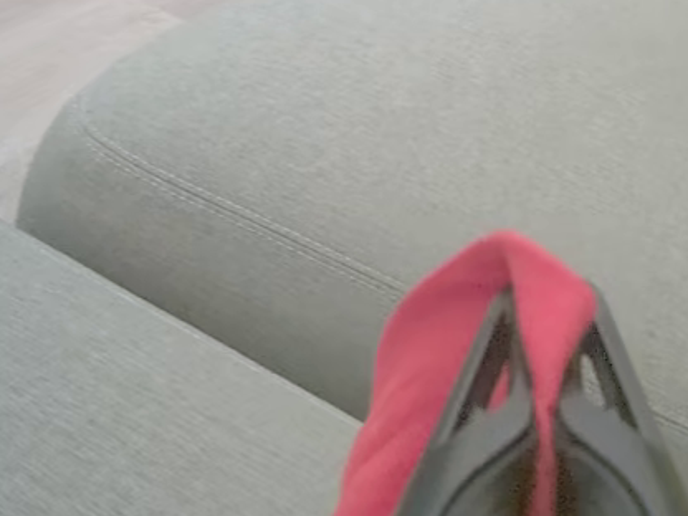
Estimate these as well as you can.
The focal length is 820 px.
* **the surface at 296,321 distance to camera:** 48.2 centimeters
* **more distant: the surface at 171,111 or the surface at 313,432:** the surface at 171,111
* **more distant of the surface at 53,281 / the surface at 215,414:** the surface at 53,281
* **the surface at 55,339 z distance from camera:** 37.0 centimeters
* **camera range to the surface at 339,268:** 47.4 centimeters
